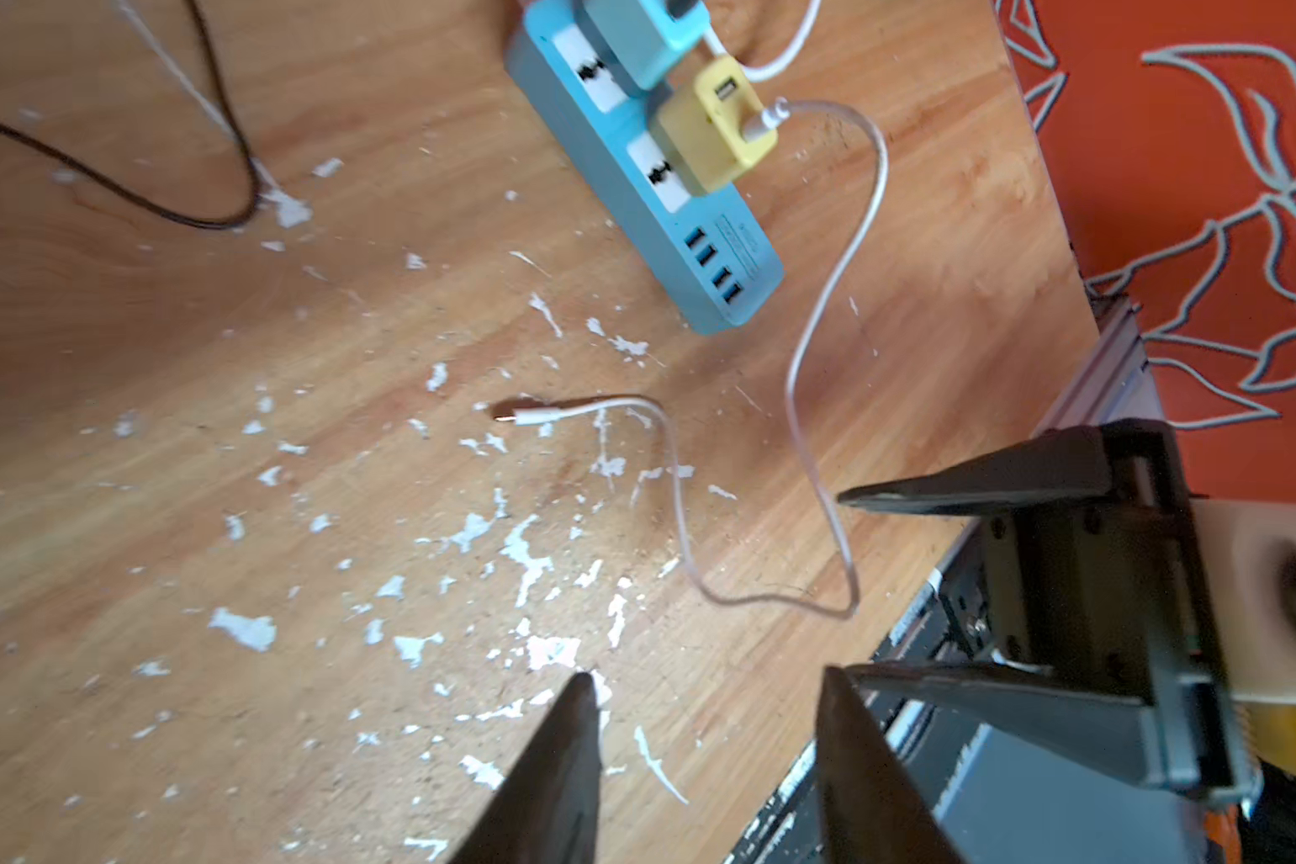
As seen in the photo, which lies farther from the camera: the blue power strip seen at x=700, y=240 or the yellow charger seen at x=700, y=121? My answer is the blue power strip.
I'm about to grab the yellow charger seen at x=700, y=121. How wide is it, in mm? About 45 millimetres across.
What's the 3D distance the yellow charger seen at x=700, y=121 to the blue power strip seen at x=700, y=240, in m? Estimated: 0.053 metres.
